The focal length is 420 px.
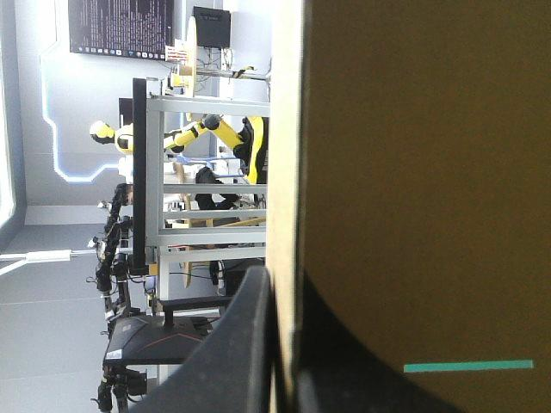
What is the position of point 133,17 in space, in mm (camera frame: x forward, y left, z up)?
(5234, 1689, 2046)

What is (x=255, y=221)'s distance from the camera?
307.7 cm

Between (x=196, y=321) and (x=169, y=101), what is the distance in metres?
1.024

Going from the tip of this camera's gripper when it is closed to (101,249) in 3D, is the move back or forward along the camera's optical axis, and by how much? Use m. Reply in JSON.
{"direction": "forward", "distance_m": 2.131}

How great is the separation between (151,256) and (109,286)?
323 mm

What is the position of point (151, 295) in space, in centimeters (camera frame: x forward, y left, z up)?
(248.3, 69.9, -64.3)

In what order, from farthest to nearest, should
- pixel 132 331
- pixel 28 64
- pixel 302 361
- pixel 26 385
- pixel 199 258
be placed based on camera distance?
pixel 28 64 → pixel 26 385 → pixel 199 258 → pixel 132 331 → pixel 302 361

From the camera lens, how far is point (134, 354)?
1.383m

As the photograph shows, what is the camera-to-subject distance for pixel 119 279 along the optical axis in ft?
7.537

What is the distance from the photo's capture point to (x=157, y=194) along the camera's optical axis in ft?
6.833

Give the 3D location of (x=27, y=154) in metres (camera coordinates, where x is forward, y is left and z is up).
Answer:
(5.353, 3.052, 0.382)

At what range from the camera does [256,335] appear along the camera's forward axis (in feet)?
0.268

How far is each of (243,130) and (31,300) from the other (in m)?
2.775

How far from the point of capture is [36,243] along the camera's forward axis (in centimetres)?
522.7

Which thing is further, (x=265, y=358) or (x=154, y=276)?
(x=154, y=276)

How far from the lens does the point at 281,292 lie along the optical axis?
10.2 centimetres

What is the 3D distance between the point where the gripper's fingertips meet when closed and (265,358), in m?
0.040

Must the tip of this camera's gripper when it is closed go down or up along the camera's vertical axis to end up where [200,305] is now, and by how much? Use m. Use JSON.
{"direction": "down", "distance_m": 0.477}

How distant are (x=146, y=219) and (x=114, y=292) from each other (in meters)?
0.592

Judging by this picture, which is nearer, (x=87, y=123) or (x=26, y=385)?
(x=26, y=385)

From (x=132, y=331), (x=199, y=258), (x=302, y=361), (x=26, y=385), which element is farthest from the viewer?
(x=26, y=385)

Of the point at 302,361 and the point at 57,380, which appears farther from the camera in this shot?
the point at 57,380

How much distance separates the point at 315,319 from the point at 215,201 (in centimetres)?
371.6

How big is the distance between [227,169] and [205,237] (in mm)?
2635

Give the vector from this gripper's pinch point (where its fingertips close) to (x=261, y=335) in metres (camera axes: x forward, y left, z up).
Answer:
(-0.038, 0.004, 0.003)

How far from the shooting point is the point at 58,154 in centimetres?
544.8

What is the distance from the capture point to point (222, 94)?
551.4 centimetres
